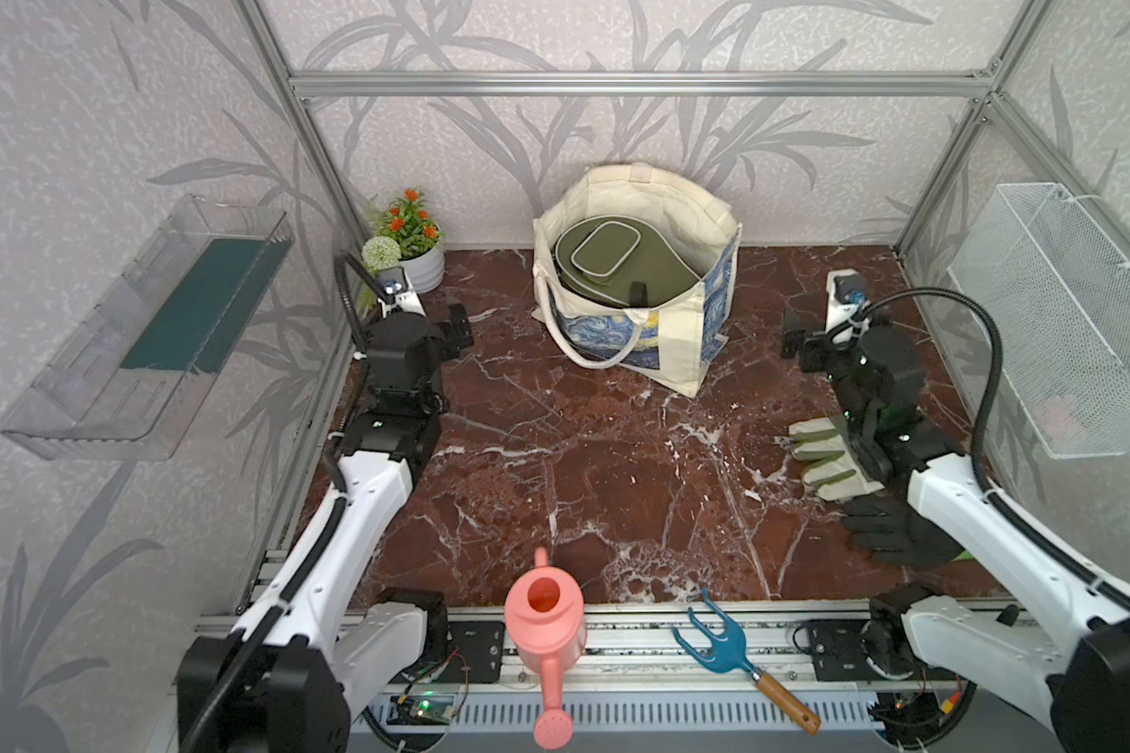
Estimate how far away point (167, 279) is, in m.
0.731
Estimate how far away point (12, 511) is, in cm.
54.6
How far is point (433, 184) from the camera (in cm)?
115.0
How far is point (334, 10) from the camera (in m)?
0.887
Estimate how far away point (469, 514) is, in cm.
87.5
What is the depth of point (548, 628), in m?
0.669
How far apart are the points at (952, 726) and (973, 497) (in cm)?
39.4
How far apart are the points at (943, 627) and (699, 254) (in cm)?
62.5
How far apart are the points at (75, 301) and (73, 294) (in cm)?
0.9
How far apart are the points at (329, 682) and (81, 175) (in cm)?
58.7
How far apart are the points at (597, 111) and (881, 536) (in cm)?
83.3
